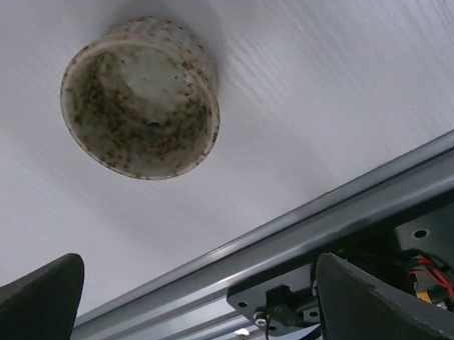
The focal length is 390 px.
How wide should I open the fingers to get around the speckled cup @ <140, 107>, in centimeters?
roughly 7.0cm
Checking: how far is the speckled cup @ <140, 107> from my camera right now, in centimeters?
roughly 21.1cm
